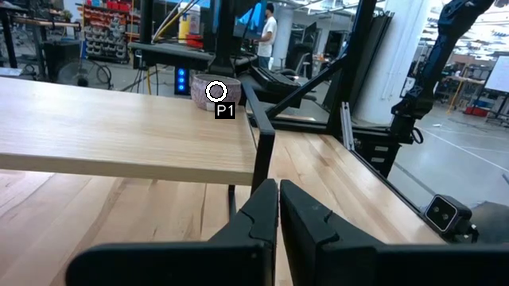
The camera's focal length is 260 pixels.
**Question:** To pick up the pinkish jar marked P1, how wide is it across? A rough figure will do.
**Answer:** 60 mm

